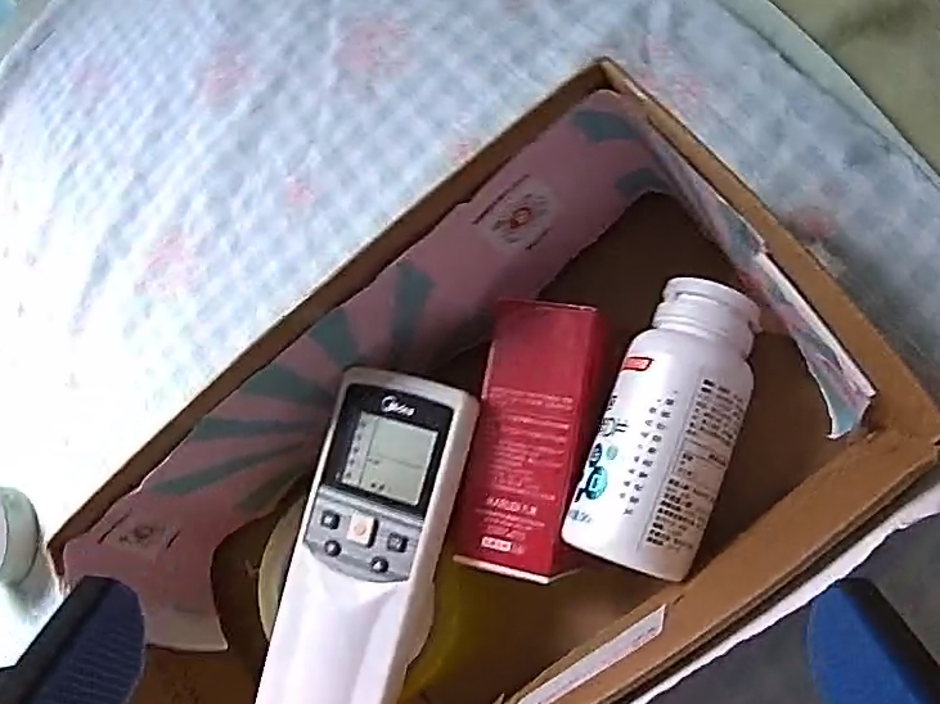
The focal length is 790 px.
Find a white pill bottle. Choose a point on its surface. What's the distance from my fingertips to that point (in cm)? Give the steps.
Where the fingertips would meet: at (477, 581), depth ≈ 12.9 cm
White pill bottle: at (651, 479), depth ≈ 26.8 cm
Ahead = object depth − fingertip depth = 26.8 − 12.9 = 13.9 cm
Right of the fingertips ≈ 6.2 cm
Down from the fingertips ≈ 0.4 cm
Straight-line distance = √(ahead² + right² + down²) = √(13.9² + 6.2² + 0.4²) = 15.2 cm
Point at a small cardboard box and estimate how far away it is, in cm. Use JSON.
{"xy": [844, 433], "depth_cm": 26.6}
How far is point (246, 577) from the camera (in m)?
0.381
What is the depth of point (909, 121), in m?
0.300
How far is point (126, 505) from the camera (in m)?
0.320
